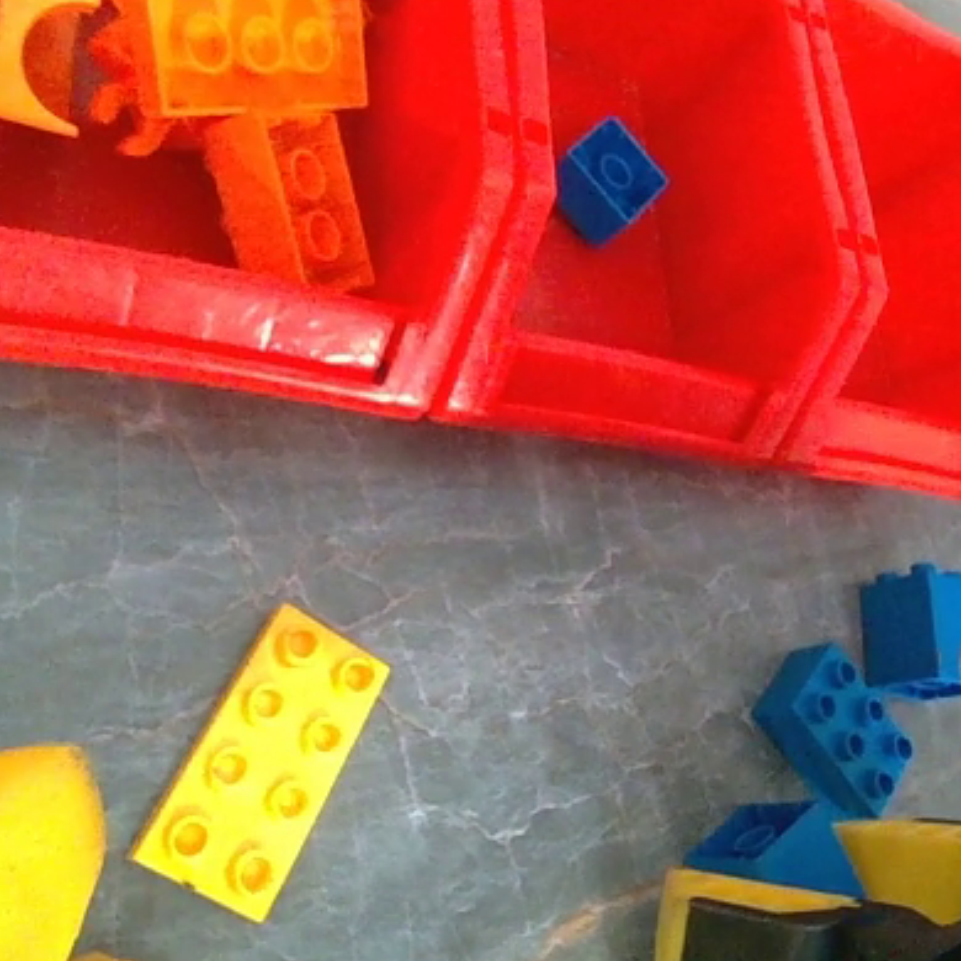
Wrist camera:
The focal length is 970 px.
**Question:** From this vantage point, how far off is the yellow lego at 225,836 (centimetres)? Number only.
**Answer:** 21.2

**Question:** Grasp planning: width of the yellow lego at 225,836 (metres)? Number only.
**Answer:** 0.032

